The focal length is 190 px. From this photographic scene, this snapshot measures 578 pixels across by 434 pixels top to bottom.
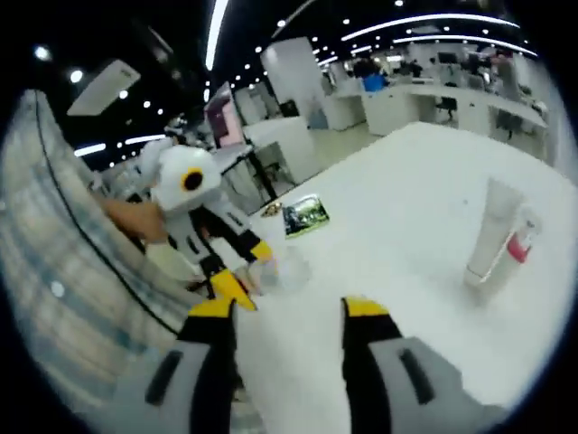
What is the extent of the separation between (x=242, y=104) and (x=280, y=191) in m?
4.03

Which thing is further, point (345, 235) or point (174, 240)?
point (345, 235)

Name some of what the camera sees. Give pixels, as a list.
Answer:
- tube (488,231)
- pump bottle (517,242)

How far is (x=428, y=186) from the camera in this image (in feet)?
1.32

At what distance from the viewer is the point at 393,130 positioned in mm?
2227

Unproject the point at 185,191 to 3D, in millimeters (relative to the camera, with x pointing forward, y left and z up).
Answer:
(169, 104, 24)

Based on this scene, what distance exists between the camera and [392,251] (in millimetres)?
318

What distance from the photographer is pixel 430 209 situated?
34.6 cm

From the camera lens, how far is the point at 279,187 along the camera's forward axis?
2.22 metres

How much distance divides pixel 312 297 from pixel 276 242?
0.19 meters

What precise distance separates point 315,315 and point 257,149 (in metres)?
1.85

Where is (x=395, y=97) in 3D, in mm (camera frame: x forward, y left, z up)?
(1831, -1384, 1550)

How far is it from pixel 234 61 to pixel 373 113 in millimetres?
3865

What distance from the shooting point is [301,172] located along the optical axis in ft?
7.06

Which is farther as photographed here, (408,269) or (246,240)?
(408,269)

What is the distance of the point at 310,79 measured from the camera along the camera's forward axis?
3675 mm

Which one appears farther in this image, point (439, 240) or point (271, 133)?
point (271, 133)

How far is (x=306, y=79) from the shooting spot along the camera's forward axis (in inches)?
143.88
